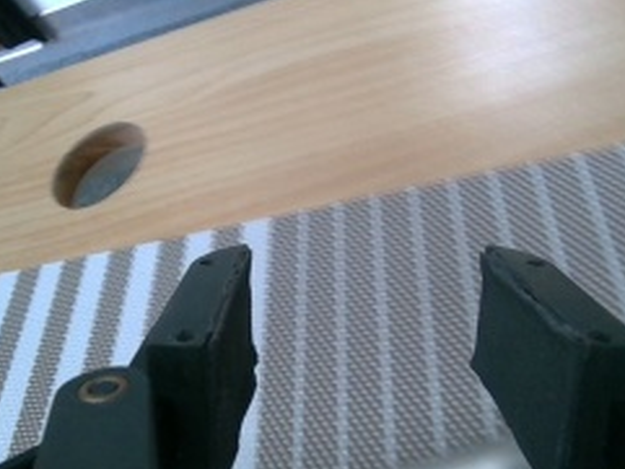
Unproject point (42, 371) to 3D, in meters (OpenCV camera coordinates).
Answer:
(-0.095, 0.049, 0.198)

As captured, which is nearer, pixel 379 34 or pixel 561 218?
pixel 561 218

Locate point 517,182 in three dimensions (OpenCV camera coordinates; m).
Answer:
(0.063, -0.016, 0.174)

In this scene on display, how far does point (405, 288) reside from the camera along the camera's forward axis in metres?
0.167

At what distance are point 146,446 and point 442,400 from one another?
10.3cm

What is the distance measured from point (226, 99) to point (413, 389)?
15.6 cm

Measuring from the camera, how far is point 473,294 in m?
0.159

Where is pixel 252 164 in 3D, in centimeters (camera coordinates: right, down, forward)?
(-2.3, -2.7, 22.0)

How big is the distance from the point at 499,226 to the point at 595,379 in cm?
10.3

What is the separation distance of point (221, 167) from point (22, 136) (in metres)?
0.135

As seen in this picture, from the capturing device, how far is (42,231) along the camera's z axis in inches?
9.57

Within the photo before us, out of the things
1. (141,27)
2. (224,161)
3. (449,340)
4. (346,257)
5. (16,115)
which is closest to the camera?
(449,340)

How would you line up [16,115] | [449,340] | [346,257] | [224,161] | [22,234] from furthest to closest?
1. [16,115]
2. [22,234]
3. [224,161]
4. [346,257]
5. [449,340]

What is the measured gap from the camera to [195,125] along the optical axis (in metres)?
0.247

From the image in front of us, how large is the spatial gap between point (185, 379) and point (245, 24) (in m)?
0.240

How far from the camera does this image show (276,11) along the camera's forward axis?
0.903 feet

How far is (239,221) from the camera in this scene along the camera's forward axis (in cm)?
20.5

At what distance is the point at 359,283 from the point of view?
0.568 ft

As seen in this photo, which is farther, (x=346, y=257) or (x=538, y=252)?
(x=346, y=257)

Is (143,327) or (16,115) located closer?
(143,327)

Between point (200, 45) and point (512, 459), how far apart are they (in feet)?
0.772

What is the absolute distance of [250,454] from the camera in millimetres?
154

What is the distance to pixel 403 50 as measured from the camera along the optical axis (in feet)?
0.744
